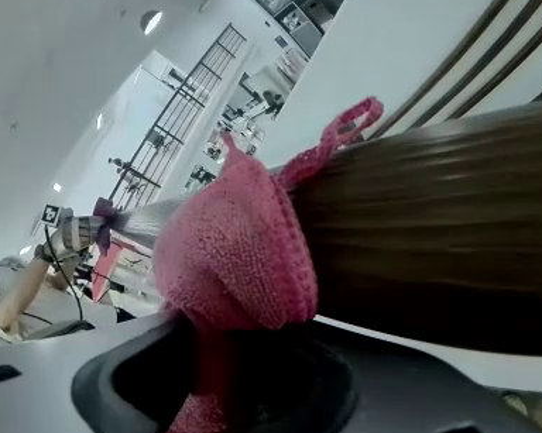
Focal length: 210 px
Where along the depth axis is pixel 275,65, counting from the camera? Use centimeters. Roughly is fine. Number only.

742

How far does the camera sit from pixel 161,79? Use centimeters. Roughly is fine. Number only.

529

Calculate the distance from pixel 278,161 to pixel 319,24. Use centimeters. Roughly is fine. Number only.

677

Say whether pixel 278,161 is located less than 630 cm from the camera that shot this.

Yes.

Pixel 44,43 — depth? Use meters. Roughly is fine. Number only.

1.60

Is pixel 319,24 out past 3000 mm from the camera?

Yes.

